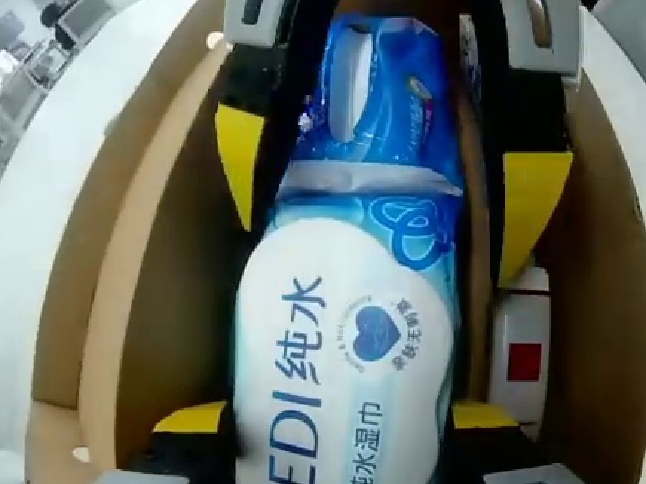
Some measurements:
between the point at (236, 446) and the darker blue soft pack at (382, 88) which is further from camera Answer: the darker blue soft pack at (382, 88)
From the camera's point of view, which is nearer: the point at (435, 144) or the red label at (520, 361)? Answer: the red label at (520, 361)
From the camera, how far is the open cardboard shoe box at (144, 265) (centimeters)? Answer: 8.9 centimeters
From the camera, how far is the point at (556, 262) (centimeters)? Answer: 11.1 centimeters
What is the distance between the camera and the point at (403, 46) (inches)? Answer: 5.9 inches
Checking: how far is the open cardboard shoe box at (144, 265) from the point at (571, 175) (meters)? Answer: 0.164 meters
